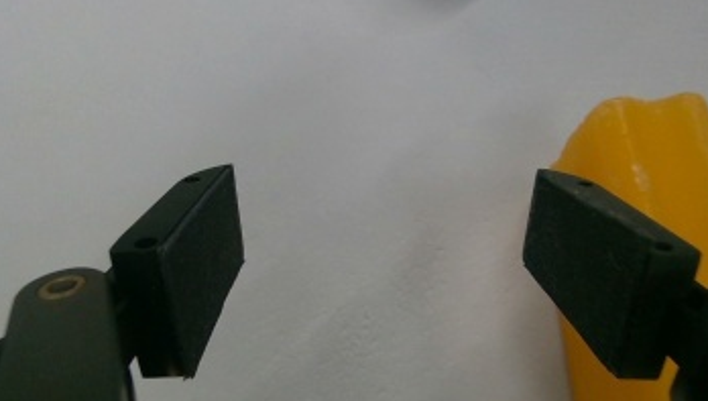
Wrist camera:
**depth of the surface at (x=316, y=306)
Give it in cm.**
17.8 centimeters or so.

